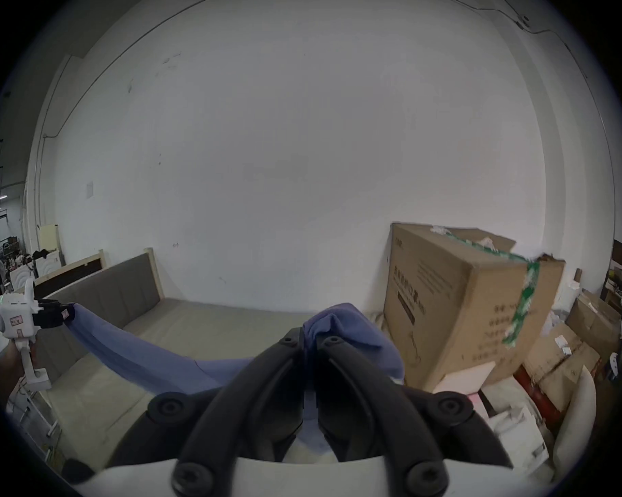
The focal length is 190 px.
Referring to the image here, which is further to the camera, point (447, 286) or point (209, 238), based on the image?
point (209, 238)

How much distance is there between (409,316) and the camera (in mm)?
630

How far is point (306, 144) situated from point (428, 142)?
0.615m

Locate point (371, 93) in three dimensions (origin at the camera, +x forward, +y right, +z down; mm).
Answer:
(728, 305, -769)

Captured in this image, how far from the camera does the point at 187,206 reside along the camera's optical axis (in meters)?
0.966

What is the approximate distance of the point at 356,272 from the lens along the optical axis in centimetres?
98.0

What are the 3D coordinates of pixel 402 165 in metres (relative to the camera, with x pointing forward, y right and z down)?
(0.816, 0.443, -0.401)

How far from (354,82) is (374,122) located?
0.252m

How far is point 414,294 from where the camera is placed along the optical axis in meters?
0.606

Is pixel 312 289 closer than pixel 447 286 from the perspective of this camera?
No

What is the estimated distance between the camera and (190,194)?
3.108 feet

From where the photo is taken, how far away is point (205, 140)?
859 mm

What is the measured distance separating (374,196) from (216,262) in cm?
93.2

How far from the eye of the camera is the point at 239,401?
0.153ft

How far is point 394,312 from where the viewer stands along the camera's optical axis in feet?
2.665

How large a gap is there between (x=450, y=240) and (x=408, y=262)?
0.192m

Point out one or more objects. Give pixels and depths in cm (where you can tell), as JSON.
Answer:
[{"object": "shirt", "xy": [339, 324]}, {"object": "cardboard box", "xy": [458, 306], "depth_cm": 34.4}]

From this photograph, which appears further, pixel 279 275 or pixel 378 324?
pixel 279 275
